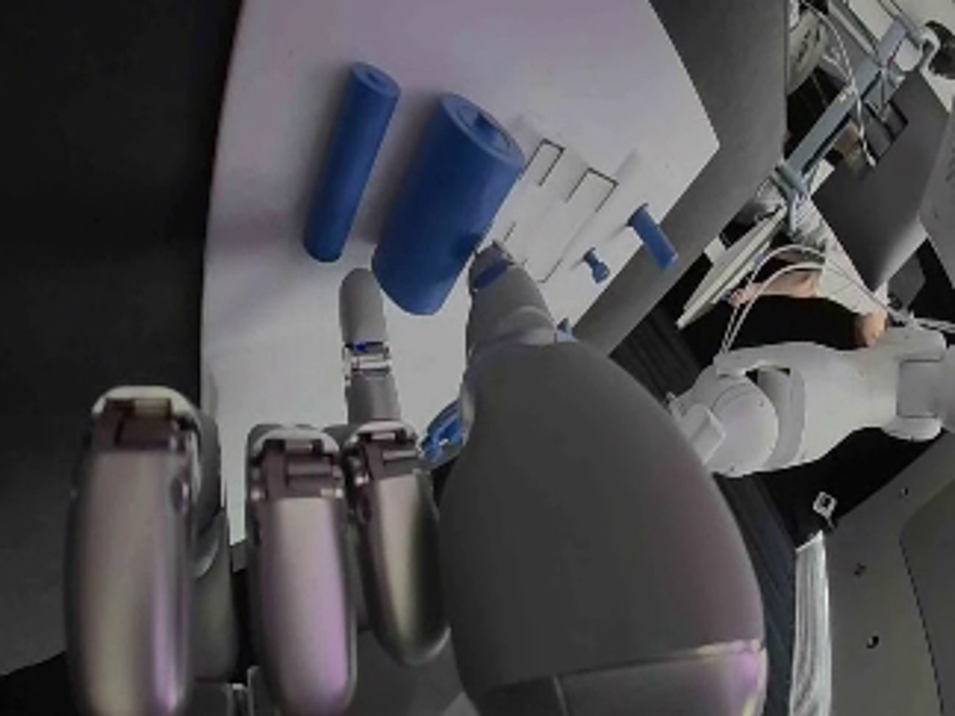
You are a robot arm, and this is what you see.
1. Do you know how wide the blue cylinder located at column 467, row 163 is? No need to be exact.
approximately 0.03 m
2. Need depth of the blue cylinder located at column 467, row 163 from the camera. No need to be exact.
approximately 0.12 m
